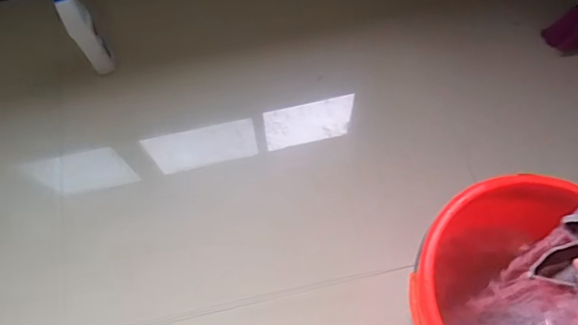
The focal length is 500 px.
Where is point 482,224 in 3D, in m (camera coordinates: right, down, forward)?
(0.311, 0.097, 0.823)

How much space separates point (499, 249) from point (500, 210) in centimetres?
8.8

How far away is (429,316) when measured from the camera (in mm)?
643

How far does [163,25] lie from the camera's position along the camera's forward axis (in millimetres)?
1187

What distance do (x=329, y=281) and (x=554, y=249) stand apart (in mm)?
409

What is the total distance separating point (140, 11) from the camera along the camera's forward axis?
1.152 meters

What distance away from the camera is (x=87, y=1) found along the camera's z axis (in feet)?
3.643

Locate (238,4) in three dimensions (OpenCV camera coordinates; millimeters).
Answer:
(-128, -398, 1226)

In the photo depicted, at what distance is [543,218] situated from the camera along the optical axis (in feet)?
2.536

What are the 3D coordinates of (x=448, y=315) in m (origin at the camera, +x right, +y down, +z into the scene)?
(0.247, 0.236, 0.811)

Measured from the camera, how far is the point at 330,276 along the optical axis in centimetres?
90.9

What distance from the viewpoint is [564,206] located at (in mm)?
735

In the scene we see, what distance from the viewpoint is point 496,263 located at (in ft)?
2.718

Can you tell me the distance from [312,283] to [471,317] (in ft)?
0.852

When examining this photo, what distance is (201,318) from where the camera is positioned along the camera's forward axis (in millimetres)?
906
